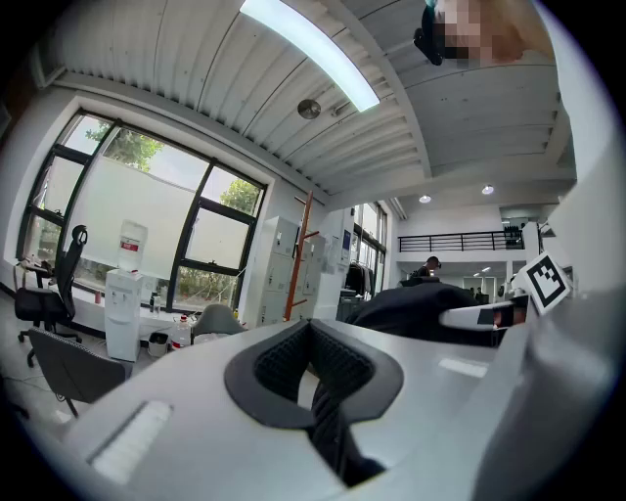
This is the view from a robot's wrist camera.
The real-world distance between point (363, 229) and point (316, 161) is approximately 10.9 feet.
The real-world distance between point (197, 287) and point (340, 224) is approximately 10.4 feet.
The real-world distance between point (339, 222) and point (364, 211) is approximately 6.9 feet.
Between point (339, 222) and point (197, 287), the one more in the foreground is point (197, 287).
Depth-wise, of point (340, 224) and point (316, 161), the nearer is point (316, 161).
